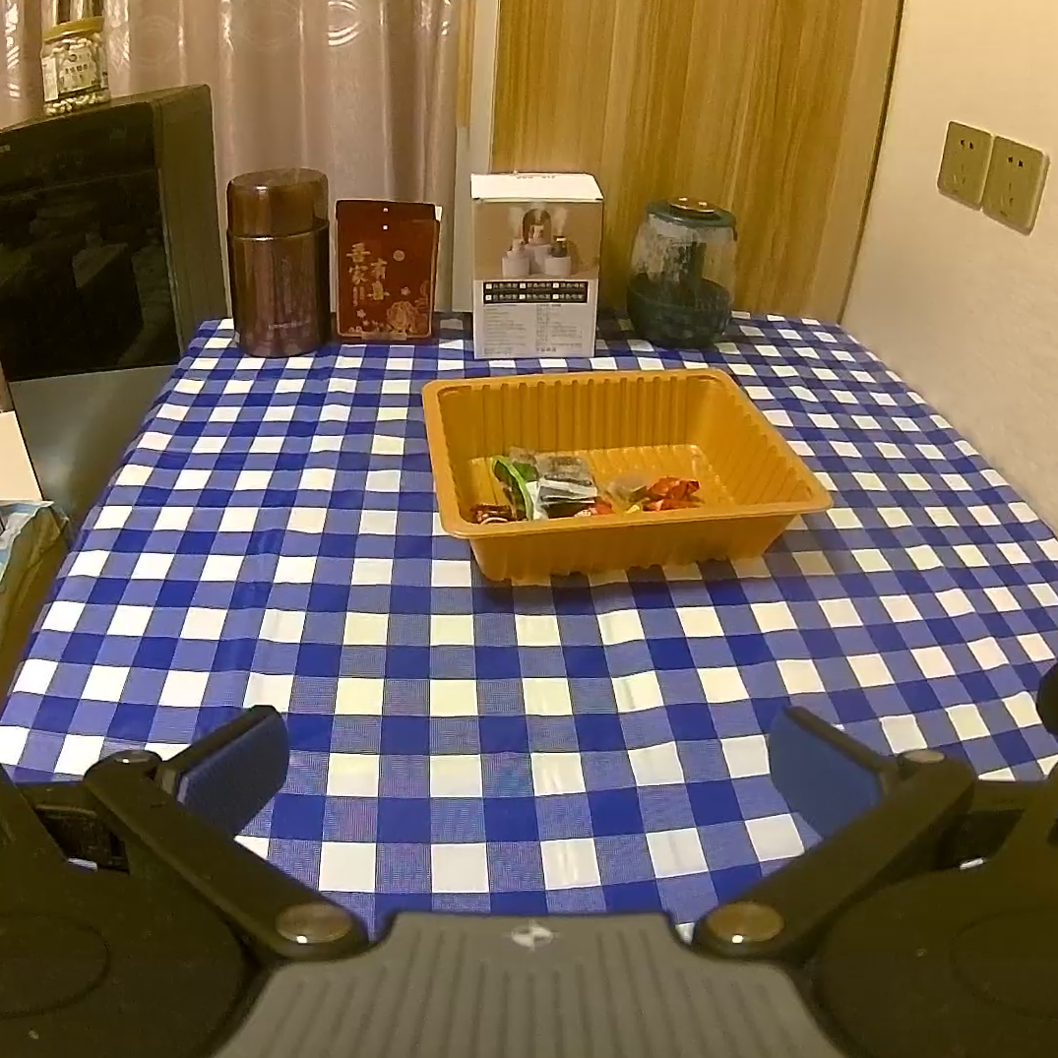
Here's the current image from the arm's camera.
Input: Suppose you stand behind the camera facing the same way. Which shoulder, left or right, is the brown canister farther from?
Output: Right.
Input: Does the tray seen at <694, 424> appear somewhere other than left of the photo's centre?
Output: Yes.
